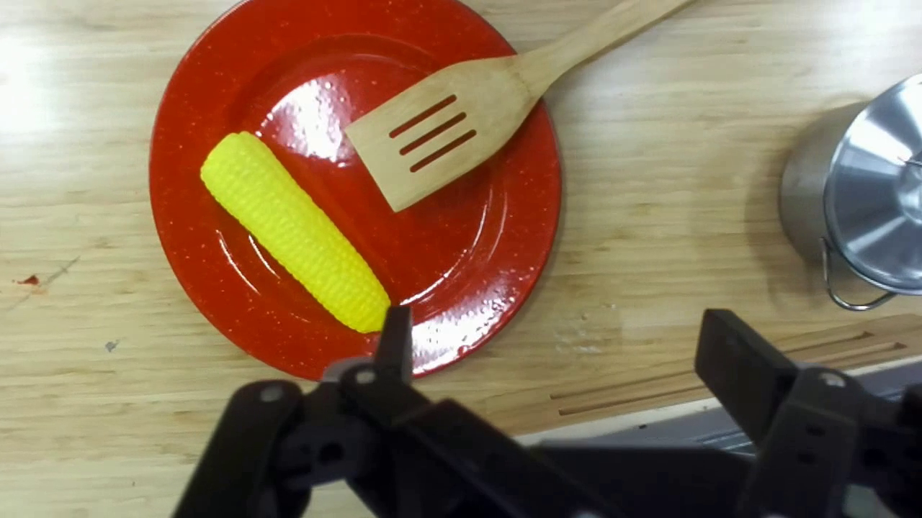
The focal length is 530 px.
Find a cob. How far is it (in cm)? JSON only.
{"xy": [294, 234], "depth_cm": 31.1}
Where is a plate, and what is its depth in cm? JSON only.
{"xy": [515, 238], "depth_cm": 33.8}
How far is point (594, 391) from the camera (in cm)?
36.7
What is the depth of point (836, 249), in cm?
30.1
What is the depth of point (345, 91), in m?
0.334
